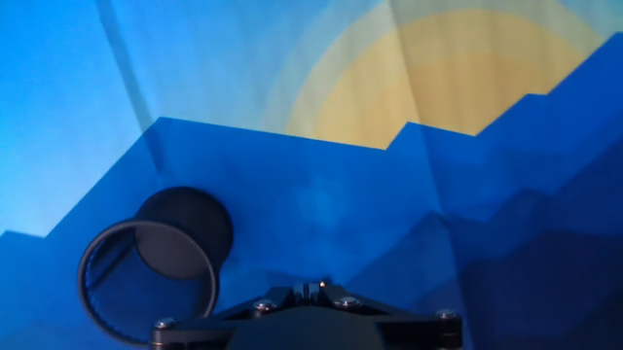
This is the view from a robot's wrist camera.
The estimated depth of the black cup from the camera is 37.5 cm.
